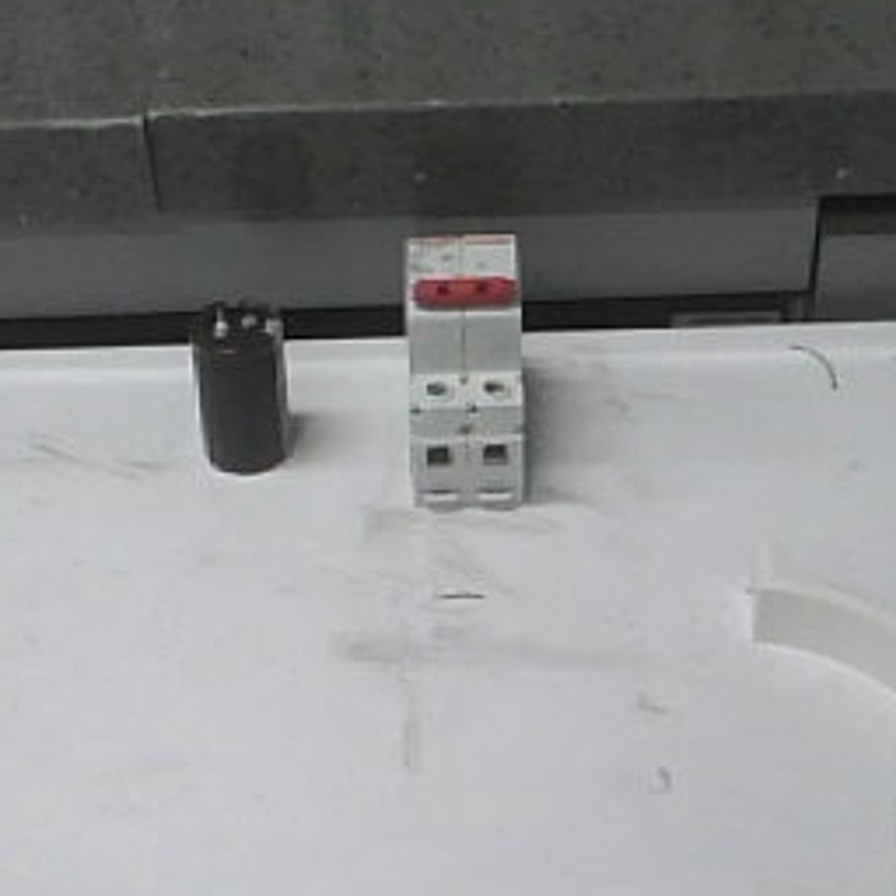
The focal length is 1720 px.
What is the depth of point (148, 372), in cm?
61.6
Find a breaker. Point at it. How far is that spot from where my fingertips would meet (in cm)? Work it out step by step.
Where the fingertips would meet: pixel (386, 835), depth ≈ 11.7 cm
Breaker: pixel (467, 288), depth ≈ 51.8 cm
Ahead = object depth − fingertip depth = 51.8 − 11.7 = 40.1 cm
Right of the fingertips ≈ 3.5 cm
Down from the fingertips ≈ -5.4 cm
Distance = √(ahead² + right² + down²) = √(40.1² + 3.5² + (-5.4)²) = 40.6 cm
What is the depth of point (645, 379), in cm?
59.2
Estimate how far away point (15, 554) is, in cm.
54.2
